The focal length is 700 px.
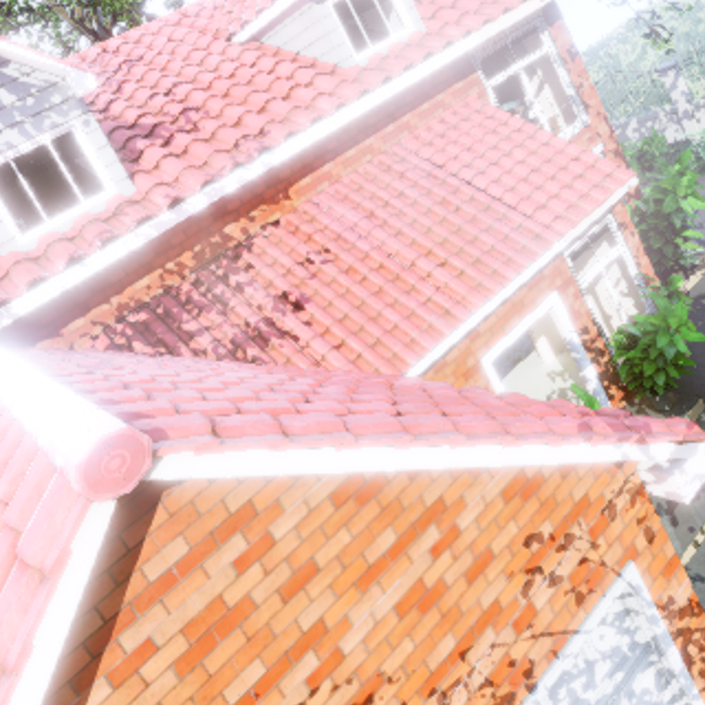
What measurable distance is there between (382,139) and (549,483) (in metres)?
7.71

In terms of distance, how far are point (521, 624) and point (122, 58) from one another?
1173cm

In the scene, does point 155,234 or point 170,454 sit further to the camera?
point 155,234

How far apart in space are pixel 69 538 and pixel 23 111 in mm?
7166

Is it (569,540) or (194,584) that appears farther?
(569,540)

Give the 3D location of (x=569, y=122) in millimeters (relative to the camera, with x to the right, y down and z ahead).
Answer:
(4634, -5000, 14894)

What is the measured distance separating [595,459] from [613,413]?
1318 millimetres

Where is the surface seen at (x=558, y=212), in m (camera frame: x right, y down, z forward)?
(3.04, -2.14, 10.53)

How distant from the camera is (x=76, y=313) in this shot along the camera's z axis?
8952 mm

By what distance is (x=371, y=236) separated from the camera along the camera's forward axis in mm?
10265

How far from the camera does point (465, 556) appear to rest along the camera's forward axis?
4.69 m

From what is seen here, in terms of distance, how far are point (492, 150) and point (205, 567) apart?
30.4ft

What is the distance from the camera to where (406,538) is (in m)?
4.44

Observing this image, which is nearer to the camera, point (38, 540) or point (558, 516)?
point (38, 540)

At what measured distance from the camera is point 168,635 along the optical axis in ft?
12.1

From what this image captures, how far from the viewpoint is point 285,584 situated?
4.02 meters

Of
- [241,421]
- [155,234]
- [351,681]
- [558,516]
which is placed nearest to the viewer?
[241,421]

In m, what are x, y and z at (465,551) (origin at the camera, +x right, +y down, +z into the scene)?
(0.68, 1.17, 4.69)

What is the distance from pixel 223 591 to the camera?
3.82 m

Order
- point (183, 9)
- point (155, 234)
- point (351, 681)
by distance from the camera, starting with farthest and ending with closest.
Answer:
point (183, 9) > point (155, 234) > point (351, 681)

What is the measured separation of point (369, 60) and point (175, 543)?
942cm

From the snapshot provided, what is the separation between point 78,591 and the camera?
10.3ft

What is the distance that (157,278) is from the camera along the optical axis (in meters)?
9.49
